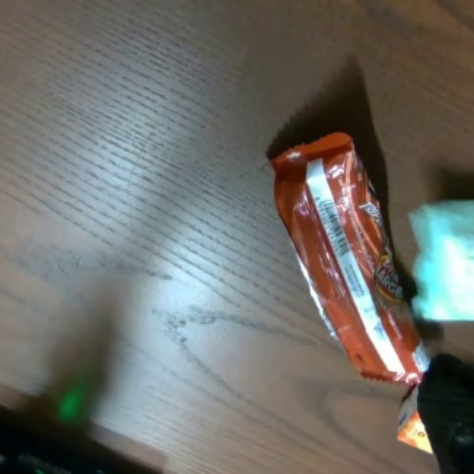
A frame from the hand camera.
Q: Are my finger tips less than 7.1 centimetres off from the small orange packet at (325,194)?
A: Nope
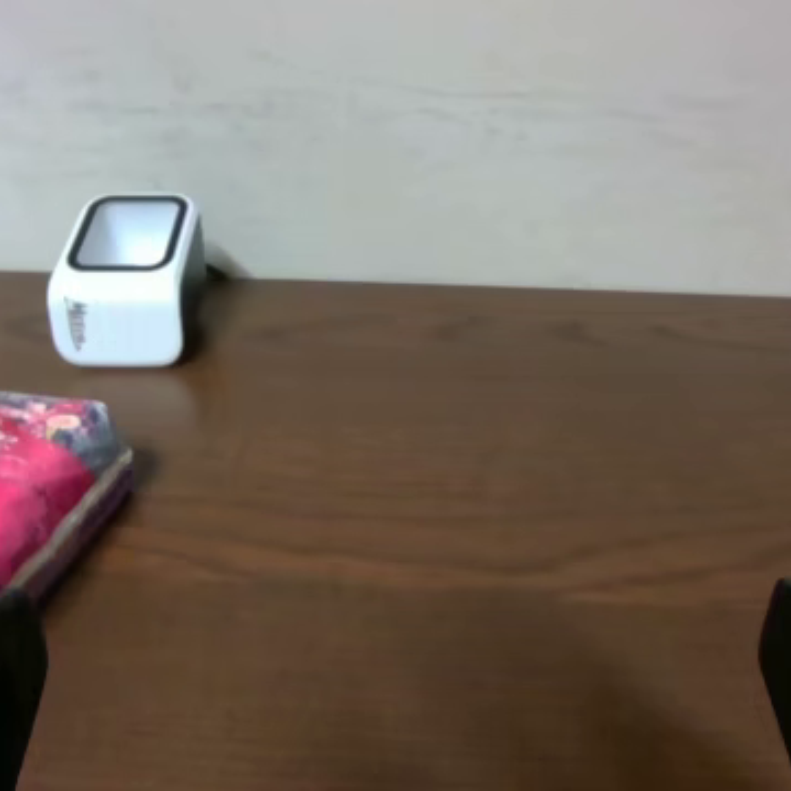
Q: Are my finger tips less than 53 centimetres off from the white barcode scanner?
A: Yep
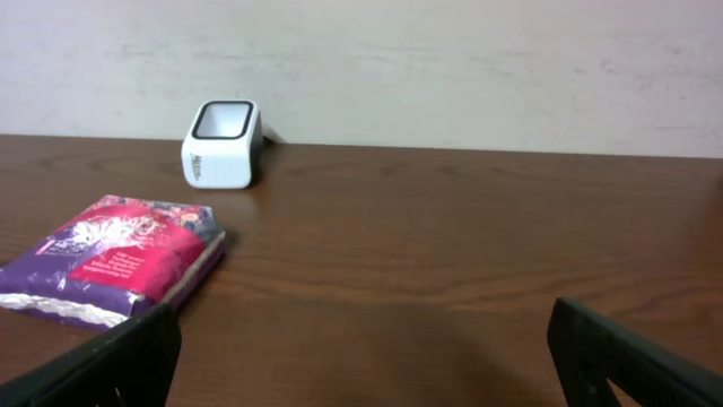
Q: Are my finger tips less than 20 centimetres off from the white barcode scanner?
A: Nope
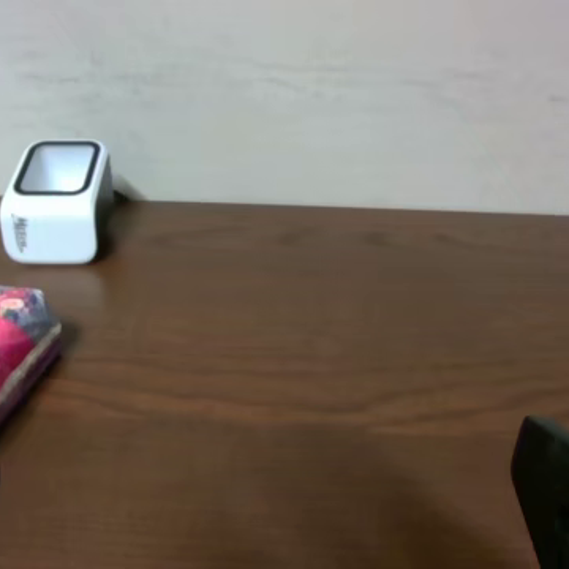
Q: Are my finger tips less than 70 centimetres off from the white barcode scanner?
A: Yep
